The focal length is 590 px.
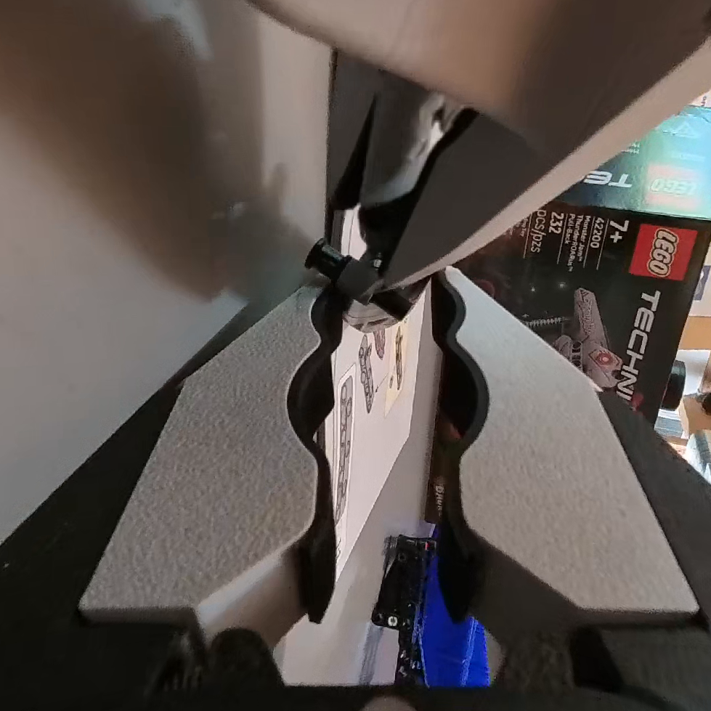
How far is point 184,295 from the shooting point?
10.0 cm

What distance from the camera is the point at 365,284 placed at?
11.6 cm

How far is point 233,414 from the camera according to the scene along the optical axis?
0.296 feet

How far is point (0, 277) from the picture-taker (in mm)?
67

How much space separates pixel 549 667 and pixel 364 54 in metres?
0.062

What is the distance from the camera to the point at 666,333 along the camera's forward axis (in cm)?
33.5

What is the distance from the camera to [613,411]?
8.8cm

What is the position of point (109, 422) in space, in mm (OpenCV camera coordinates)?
(-36, 9, 89)

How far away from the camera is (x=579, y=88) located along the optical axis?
0.203ft

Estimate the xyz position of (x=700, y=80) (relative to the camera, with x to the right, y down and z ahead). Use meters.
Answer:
(0.037, -0.030, 0.059)

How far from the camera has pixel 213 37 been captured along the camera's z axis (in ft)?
0.304

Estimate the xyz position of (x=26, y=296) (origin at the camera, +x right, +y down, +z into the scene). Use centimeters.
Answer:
(-3.8, -0.7, 7.0)

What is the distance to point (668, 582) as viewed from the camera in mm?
65
